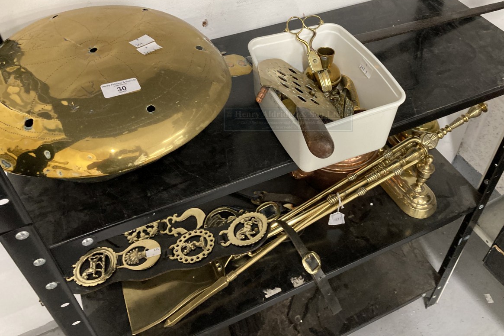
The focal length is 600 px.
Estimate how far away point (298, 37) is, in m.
0.997
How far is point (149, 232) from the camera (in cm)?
101.0
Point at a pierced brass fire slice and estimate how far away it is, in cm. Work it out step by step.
Location: (295, 87)
Endpoints: (259, 62), (339, 117)
Size in pixels = sqrt((339 - 259)**2 + (117 - 62)**2) = 97 px
Real size ~ 14.7 cm
Distance from the camera = focal length * real size / size in pixels = 600 * 14.7 / 97 = 90.9 cm
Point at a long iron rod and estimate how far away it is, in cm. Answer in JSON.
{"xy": [454, 16], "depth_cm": 108.9}
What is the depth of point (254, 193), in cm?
115.2
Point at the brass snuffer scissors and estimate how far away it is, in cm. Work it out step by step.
Location: (311, 51)
Endpoints: (298, 16), (327, 91)
Size in pixels = sqrt((327 - 298)**2 + (91 - 16)**2) = 80 px
Real size ~ 13.0 cm
Distance from the camera = focal length * real size / size in pixels = 600 * 13.0 / 80 = 97.5 cm
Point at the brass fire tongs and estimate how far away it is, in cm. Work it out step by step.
Location: (332, 200)
Endpoints: (164, 324), (482, 103)
Size in pixels = sqrt((482 - 164)**2 + (324 - 103)**2) = 387 px
Real size ~ 72.3 cm
Distance from the camera = focal length * real size / size in pixels = 600 * 72.3 / 387 = 112.1 cm
